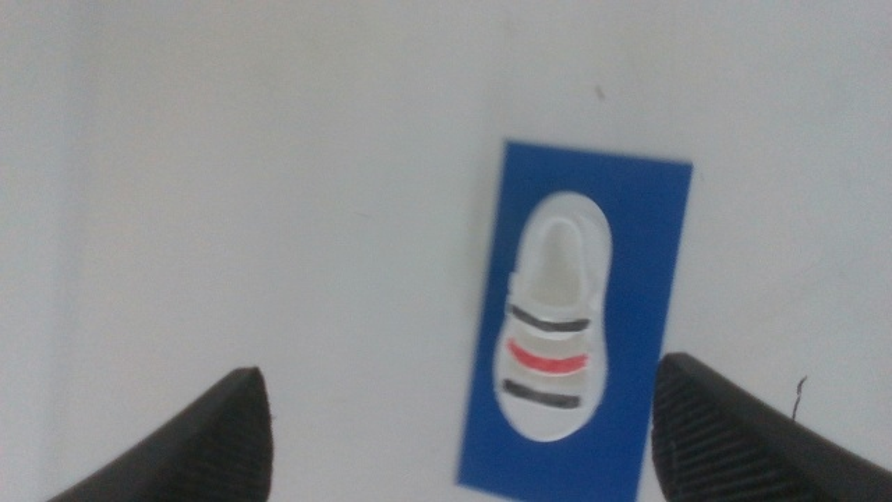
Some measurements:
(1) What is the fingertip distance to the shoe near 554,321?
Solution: It measures 20.3 cm.
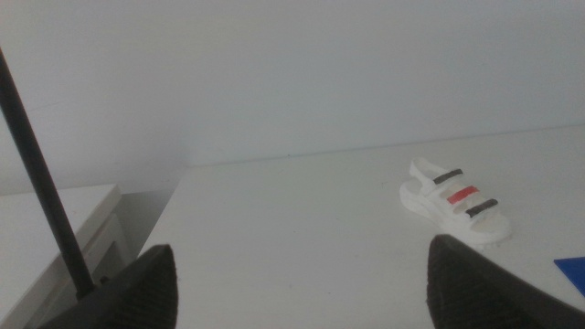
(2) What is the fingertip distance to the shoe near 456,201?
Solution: It measures 33.6 cm.
